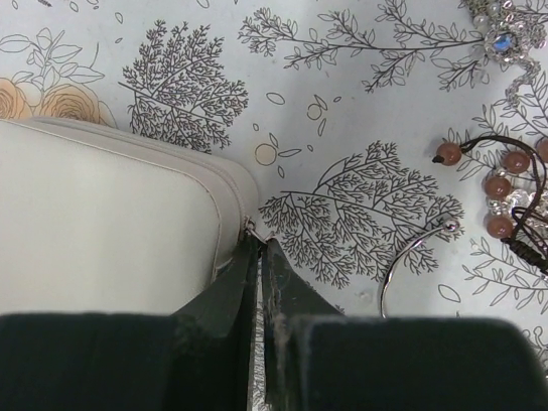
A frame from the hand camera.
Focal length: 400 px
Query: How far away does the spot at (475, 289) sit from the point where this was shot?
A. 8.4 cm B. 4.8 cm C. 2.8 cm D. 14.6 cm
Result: D. 14.6 cm
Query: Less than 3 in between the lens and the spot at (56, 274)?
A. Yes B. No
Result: B. No
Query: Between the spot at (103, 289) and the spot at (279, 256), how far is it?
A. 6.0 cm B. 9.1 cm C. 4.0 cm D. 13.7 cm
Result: A. 6.0 cm
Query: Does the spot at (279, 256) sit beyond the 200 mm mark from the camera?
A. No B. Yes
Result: A. No
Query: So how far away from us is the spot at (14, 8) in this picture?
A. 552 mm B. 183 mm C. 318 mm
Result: B. 183 mm
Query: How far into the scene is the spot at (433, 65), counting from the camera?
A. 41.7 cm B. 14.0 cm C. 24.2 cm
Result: B. 14.0 cm
